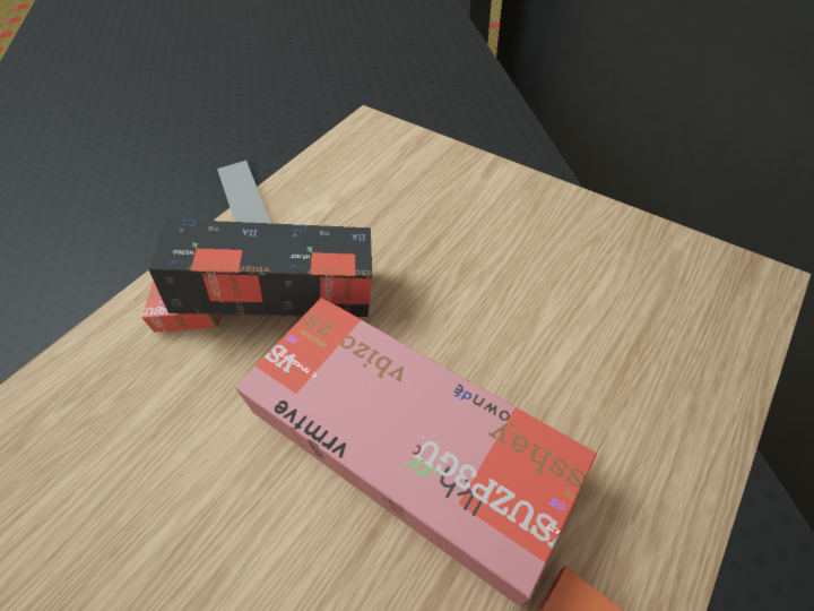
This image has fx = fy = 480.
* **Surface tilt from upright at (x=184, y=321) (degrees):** 0
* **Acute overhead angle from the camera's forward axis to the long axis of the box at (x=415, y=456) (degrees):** 52
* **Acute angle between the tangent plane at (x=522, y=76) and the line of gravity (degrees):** 0
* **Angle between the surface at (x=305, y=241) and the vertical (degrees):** 80
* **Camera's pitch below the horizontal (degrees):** 54
